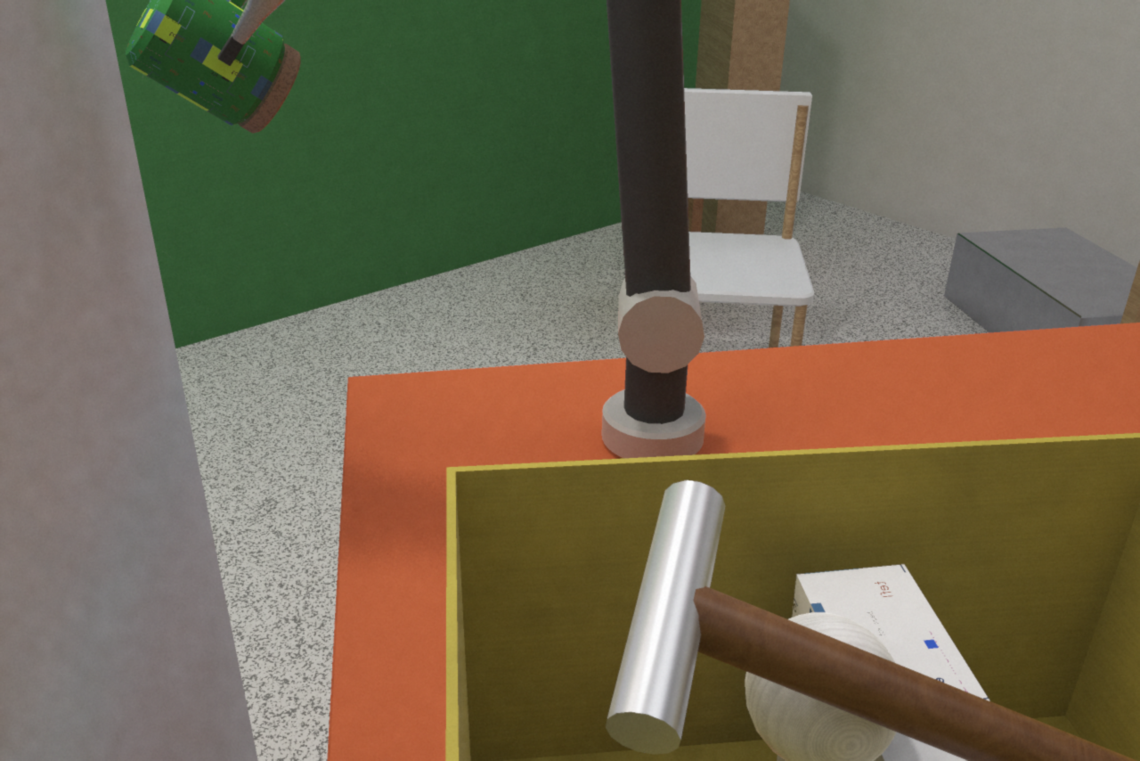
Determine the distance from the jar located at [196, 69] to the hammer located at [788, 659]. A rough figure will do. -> 25 in
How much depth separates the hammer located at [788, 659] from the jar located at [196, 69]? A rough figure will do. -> 15 in
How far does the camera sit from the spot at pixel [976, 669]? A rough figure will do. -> 25 in
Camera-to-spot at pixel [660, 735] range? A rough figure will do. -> 14 in
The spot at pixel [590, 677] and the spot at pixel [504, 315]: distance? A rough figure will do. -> 110 in
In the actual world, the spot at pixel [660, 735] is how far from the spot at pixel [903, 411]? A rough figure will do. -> 29 in
